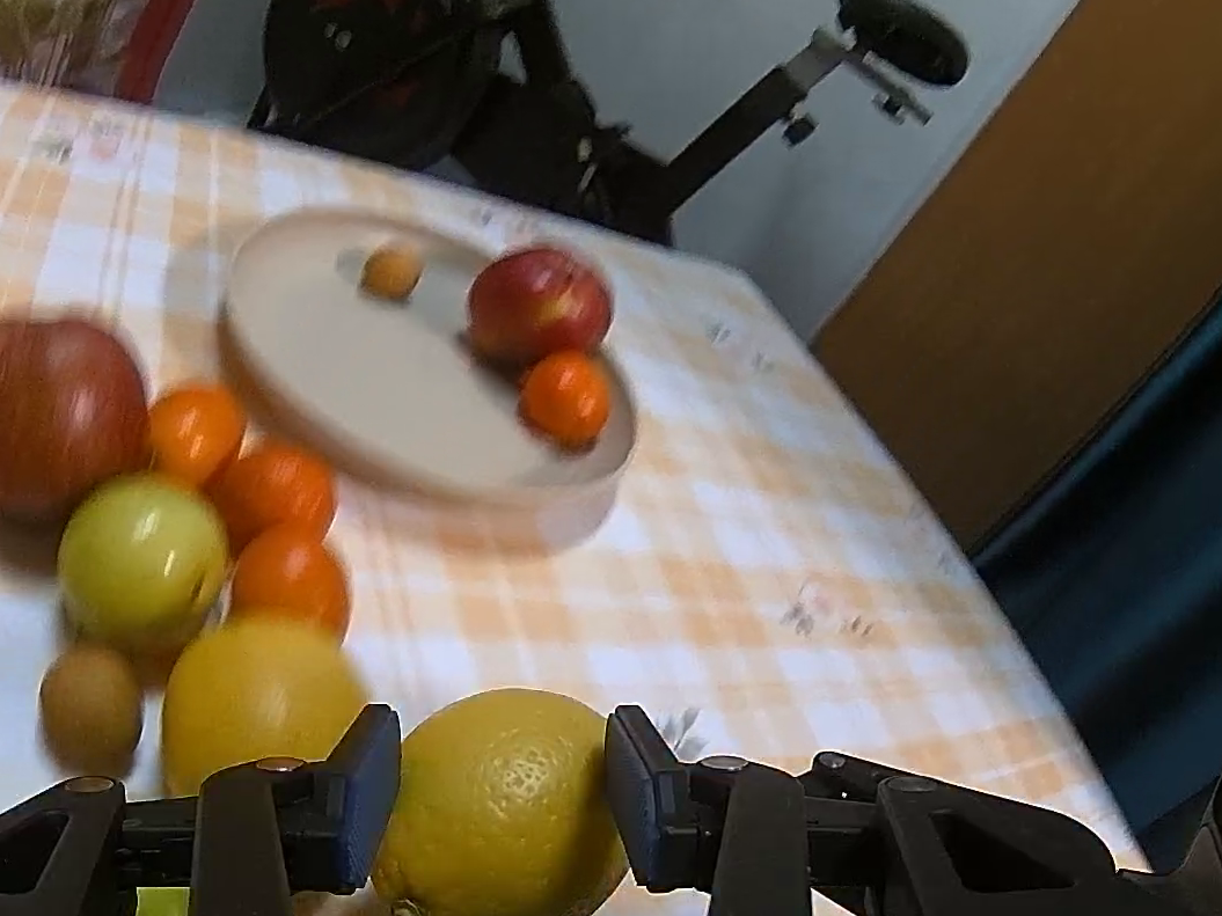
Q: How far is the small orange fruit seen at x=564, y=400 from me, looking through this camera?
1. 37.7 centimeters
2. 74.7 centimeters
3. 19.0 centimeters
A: 1
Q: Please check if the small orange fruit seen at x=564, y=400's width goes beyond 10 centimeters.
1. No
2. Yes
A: 1
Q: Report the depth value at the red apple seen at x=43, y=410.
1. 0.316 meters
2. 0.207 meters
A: 2
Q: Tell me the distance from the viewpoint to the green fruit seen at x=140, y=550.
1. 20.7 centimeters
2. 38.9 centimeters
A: 1
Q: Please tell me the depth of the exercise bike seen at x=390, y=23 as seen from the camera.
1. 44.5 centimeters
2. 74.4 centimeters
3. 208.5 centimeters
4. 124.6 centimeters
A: 4
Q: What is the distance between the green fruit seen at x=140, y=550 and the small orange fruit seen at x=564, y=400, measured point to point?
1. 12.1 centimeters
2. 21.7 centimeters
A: 2
